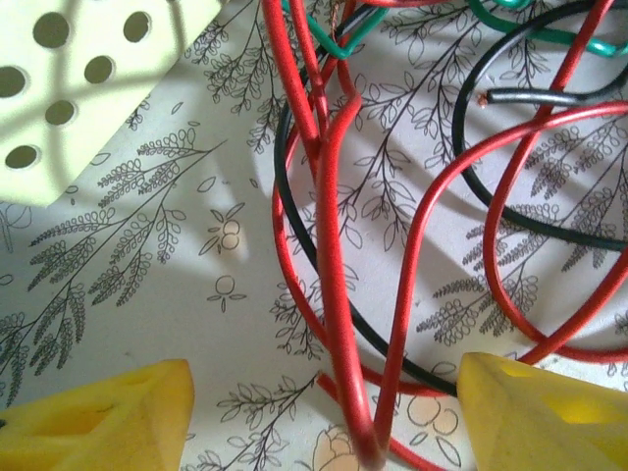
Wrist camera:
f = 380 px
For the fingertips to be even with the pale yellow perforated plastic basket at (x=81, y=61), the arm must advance 0.031 m.
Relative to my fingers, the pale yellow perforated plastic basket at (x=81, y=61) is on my left.
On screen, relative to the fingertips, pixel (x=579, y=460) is lower.
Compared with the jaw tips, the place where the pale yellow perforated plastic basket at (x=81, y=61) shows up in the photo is higher.
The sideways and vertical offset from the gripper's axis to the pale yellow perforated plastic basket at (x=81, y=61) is 0.059 m to the left and 0.070 m up.
